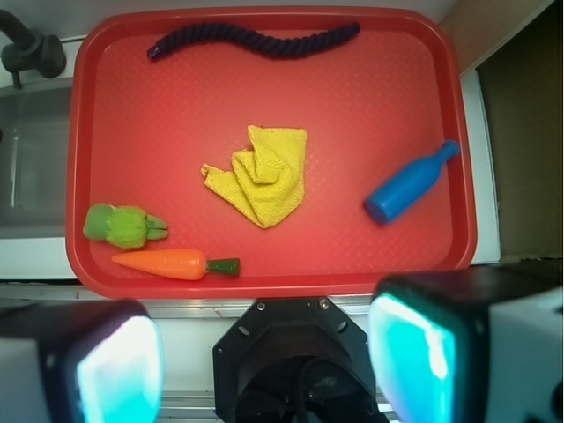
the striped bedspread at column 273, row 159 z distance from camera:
not found
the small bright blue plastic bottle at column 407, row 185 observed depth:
278 millimeters
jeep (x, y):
no jeep visible
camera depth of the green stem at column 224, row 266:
280 millimeters
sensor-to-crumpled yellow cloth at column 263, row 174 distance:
262 millimeters
